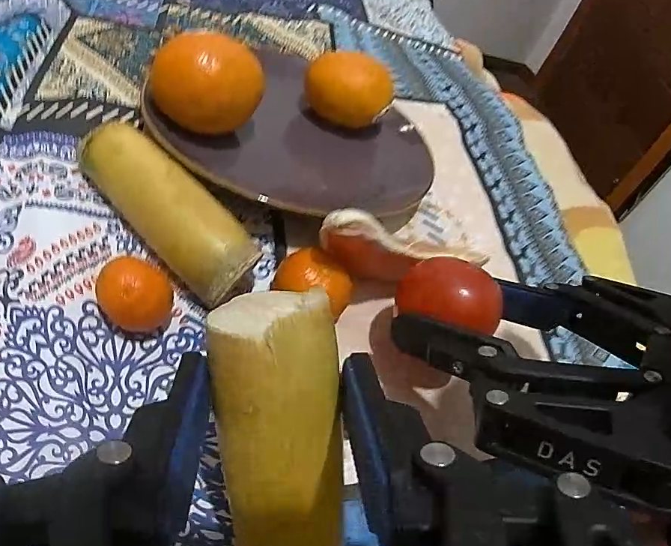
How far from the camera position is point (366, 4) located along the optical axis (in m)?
0.470

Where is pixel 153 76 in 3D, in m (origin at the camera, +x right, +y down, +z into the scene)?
(-0.099, -0.108, 0.224)

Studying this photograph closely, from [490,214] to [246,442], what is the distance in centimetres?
27.3

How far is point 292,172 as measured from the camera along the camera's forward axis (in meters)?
0.265

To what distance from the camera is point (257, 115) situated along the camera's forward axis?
291mm

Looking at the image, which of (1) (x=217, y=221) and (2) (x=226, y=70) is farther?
(2) (x=226, y=70)

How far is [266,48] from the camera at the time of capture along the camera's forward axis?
1.191 ft

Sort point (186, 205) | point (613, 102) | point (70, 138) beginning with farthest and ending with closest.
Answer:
point (613, 102)
point (70, 138)
point (186, 205)

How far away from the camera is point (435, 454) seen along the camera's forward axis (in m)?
0.080

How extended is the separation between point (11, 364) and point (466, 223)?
283 millimetres

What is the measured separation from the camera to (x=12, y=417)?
14.0cm

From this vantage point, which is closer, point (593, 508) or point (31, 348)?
point (593, 508)

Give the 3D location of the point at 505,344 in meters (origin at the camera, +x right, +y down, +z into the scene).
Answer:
(0.063, 0.027, 0.161)

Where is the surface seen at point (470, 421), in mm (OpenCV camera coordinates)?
(68, 73, 215)

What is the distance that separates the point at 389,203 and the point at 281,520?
0.190m

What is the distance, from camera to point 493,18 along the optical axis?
1750mm

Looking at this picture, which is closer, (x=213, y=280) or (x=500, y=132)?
(x=213, y=280)

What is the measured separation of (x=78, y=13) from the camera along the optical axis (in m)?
0.291

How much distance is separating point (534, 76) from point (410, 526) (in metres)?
2.449

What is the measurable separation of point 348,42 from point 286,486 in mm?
417

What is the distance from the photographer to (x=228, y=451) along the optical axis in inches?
4.29

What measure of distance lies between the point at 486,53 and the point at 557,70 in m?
0.376

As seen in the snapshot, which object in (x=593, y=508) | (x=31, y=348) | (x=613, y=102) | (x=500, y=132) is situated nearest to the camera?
(x=593, y=508)
